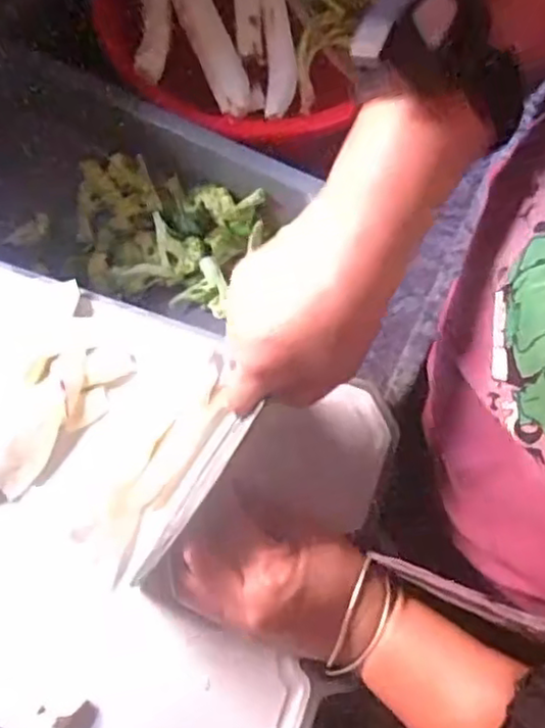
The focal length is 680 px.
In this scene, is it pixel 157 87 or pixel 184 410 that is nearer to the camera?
pixel 184 410

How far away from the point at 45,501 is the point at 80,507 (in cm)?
2.1

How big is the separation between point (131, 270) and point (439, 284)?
258mm

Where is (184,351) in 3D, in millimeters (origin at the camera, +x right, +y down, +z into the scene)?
(-57, -7, 429)

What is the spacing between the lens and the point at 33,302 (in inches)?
16.82

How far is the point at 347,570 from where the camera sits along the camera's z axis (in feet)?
1.128

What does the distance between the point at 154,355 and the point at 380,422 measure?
147 millimetres

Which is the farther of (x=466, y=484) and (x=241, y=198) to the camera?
(x=241, y=198)

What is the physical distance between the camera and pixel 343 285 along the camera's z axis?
313 millimetres

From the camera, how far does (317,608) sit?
339 millimetres

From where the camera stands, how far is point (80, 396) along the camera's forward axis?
1.364 ft

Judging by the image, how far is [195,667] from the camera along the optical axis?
377 mm

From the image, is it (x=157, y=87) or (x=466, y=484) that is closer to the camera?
(x=466, y=484)

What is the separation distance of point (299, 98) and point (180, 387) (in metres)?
0.323

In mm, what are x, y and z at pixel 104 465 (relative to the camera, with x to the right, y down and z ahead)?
(-103, 62, 404)

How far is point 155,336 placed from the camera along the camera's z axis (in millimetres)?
433

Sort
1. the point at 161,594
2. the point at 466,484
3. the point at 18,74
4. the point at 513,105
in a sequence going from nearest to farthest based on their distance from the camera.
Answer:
the point at 513,105, the point at 466,484, the point at 161,594, the point at 18,74

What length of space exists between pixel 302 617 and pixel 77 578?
0.441ft

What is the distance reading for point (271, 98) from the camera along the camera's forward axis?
602 mm

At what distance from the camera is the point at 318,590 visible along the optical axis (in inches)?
13.31

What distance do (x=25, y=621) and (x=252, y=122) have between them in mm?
437

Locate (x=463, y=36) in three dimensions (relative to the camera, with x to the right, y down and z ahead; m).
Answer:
(0.074, -0.128, 0.275)

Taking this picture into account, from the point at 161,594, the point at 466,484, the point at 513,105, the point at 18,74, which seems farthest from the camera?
the point at 18,74
